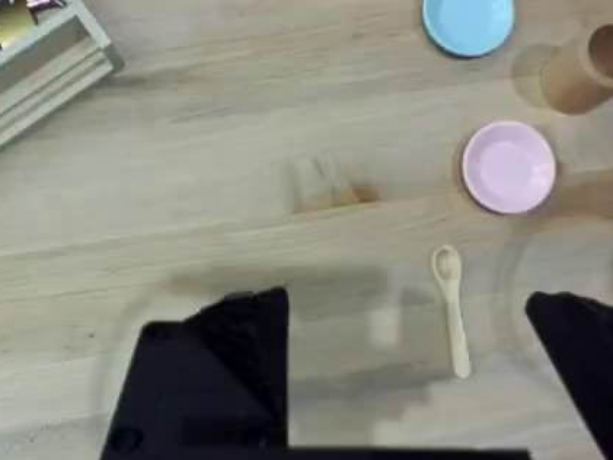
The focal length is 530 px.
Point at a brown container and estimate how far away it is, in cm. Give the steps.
Pixel: (600, 64)
Endpoints: (577, 36), (612, 97)
Size in the image = √((612 - 577)² + (97 - 36)²) = 70 px
Real size ≈ 5.5 cm
Distance from the camera = focal length · real size / size in the image = 530 · 5.5 / 70 = 41.6 cm
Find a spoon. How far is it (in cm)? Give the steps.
Pixel: (447, 261)
Endpoints: (443, 246), (469, 374)
Size in the image = √((469 - 443)² + (374 - 246)²) = 131 px
Real size ≈ 10.9 cm
Distance from the camera = focal length · real size / size in the image = 530 · 10.9 / 131 = 44.1 cm
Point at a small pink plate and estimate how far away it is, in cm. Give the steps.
Pixel: (508, 160)
Endpoints: (463, 167), (555, 167)
Size in the image = 555 - 463 = 92 px
Real size ≈ 7.9 cm
Distance from the camera = focal length · real size / size in the image = 530 · 7.9 / 92 = 45.5 cm
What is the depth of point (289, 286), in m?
0.441
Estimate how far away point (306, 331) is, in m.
0.438
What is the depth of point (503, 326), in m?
0.447
